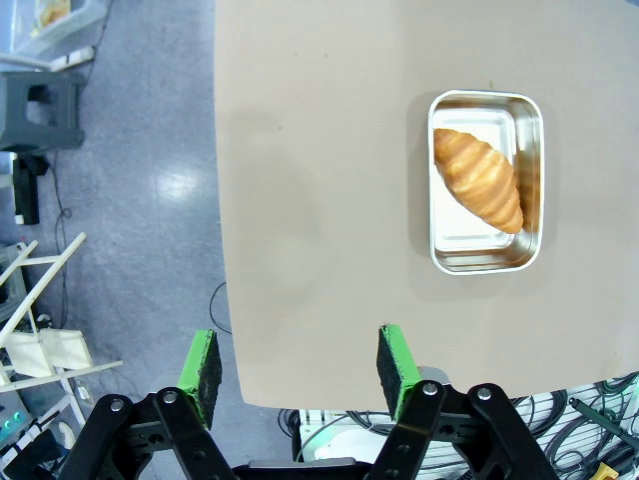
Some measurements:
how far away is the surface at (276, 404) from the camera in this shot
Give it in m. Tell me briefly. I'd say 0.48 metres.
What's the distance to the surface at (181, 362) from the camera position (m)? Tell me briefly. That's 1.57 metres.
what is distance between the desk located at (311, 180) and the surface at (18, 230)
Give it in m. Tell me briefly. Just about 1.90 metres.
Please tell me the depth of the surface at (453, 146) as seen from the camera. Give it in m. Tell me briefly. Maybe 0.34 metres.
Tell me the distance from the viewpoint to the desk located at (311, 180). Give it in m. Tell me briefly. It's 0.40 metres away.
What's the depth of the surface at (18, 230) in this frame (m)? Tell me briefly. Roughly 1.48 metres.
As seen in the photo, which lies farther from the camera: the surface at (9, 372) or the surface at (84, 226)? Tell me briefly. My answer is the surface at (9, 372).
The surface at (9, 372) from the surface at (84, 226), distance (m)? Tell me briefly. About 1.31 metres apart.
